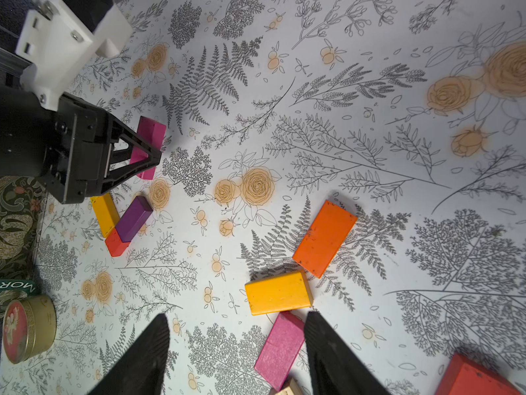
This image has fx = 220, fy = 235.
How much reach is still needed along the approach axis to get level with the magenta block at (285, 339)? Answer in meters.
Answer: Approx. 0.067 m
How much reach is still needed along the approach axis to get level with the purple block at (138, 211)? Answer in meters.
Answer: Approx. 0.203 m
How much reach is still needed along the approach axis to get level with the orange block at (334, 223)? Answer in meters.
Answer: Approx. 0.103 m
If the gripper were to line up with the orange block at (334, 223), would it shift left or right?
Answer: Right
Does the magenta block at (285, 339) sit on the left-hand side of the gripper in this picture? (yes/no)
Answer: No
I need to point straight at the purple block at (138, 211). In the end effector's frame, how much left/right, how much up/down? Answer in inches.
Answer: Left by 5.3 in / down by 2.5 in
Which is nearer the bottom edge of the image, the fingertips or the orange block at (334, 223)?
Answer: The fingertips
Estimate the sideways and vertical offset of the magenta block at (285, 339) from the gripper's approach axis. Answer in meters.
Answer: Right by 0.046 m / down by 0.111 m
